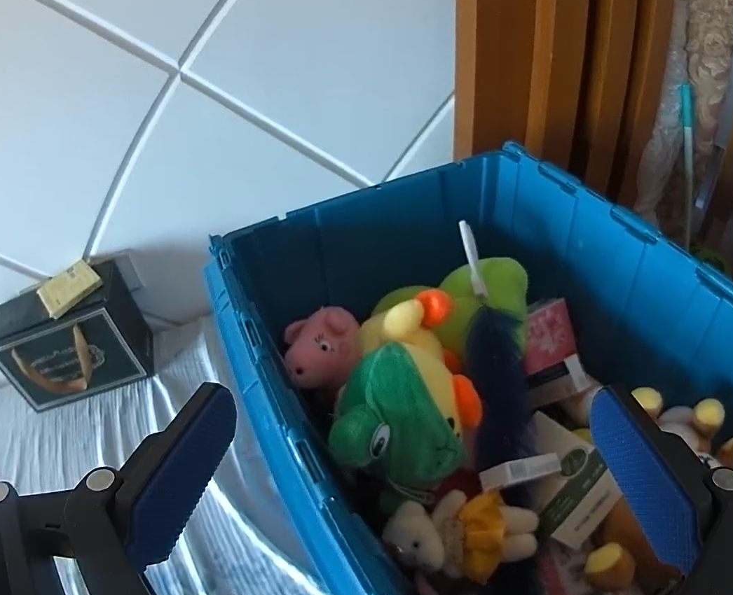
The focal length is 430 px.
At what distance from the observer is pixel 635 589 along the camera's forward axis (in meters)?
0.25

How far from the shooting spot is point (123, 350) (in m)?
0.63

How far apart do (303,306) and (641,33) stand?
809 mm

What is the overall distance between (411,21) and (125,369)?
2.478 feet

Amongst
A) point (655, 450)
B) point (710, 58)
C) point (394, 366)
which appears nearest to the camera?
point (655, 450)

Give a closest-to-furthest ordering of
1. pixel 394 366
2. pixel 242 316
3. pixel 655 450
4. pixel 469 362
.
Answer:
pixel 655 450 < pixel 394 366 < pixel 242 316 < pixel 469 362

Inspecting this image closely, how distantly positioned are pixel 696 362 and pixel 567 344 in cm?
17.7

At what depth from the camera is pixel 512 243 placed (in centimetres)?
57.7

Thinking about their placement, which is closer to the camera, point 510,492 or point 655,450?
point 655,450

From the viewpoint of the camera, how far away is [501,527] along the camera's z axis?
261 millimetres

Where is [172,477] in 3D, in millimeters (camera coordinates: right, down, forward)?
(-44, 40, 84)

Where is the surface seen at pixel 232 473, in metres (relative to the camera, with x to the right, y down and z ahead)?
(-0.190, 0.245, 0.547)

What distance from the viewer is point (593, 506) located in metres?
0.27

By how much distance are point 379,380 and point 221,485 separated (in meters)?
0.38

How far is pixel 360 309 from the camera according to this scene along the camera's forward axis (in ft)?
1.85

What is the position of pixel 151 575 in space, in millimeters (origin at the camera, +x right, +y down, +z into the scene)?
(-296, 374, 437)

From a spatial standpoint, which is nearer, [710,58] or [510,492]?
[510,492]

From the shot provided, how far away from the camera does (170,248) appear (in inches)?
27.46

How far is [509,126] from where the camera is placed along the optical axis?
67.4 centimetres

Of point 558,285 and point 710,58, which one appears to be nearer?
point 558,285

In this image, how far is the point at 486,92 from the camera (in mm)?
615

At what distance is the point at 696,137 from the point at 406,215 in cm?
87.4

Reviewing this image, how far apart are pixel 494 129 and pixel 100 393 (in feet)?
2.74
